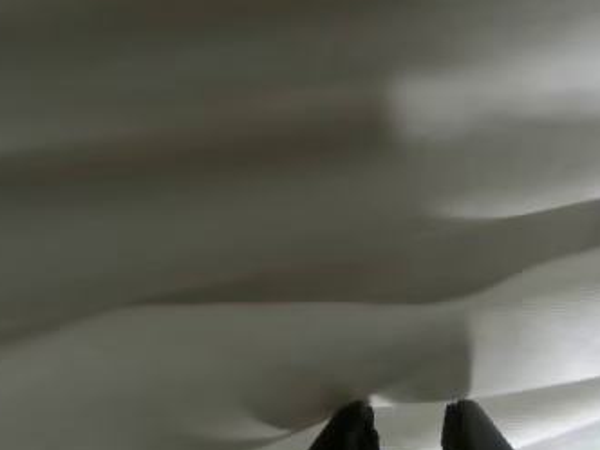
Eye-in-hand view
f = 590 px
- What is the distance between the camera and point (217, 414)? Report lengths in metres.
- around 0.103 m
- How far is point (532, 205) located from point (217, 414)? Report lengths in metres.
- around 0.065 m
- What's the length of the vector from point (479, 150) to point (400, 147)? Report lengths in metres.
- around 0.014 m
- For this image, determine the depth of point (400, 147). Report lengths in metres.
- around 0.090 m
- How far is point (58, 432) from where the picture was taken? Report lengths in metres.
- around 0.100 m
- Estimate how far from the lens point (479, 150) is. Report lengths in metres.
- around 0.093 m
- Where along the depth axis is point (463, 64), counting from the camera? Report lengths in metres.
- around 0.087 m
